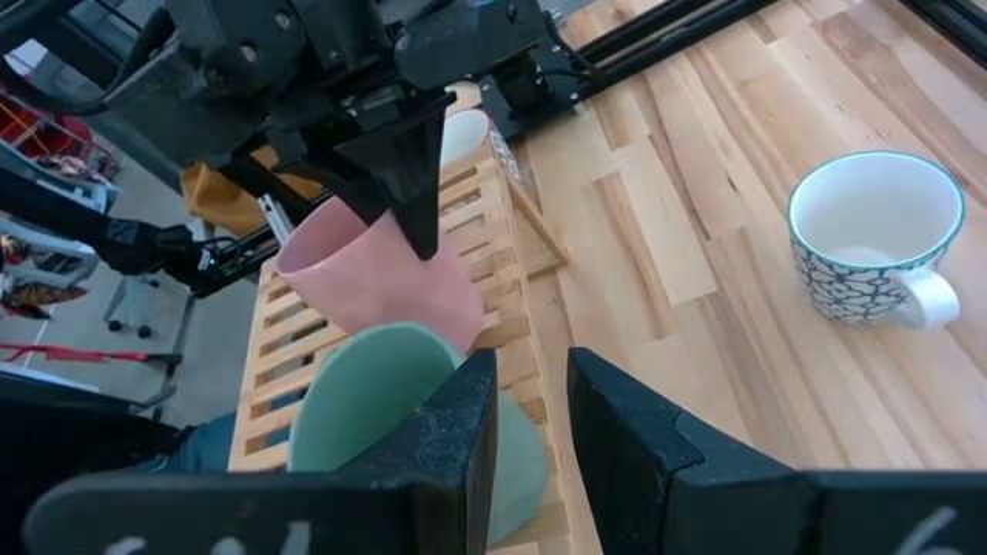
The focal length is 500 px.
If the image were flipped top to bottom before planning, on which side, right or left, would the blue-patterned mug at 875,207 appear?
[a] right
[b] left
[a]
If the blue-patterned mug at 875,207 were pushed directly away from the pink mug at 350,267, would it move to the left or right in the image?
[a] right
[b] left
[a]
